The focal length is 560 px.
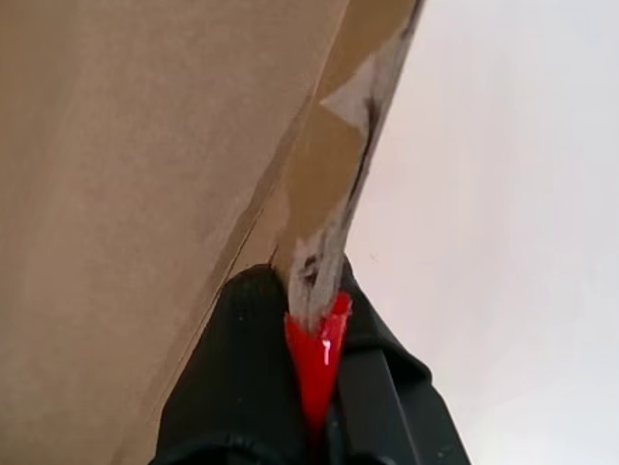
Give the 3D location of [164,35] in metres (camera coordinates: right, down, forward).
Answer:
(-0.043, -0.059, 0.161)

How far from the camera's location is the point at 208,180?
5.96 inches

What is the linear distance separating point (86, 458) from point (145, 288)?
0.051 meters

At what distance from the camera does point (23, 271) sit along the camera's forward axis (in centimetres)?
16.0

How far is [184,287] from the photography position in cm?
15.2

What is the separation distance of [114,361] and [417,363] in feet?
0.368

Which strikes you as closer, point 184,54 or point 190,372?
point 190,372

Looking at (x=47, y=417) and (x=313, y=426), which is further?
(x=47, y=417)

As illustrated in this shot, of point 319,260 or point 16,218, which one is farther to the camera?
point 16,218

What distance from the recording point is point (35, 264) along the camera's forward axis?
0.160 m

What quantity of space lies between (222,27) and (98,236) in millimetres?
71

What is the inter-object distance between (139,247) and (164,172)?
0.023m

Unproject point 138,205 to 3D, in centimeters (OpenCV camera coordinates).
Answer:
(-4.9, -0.8, 15.5)

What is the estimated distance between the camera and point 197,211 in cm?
15.1

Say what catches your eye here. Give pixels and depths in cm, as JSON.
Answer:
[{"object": "red tape", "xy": [316, 351], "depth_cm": 6.2}]

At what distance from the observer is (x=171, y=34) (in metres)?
0.161

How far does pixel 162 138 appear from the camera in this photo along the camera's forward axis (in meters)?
0.156

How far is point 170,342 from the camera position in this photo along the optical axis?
0.498ft
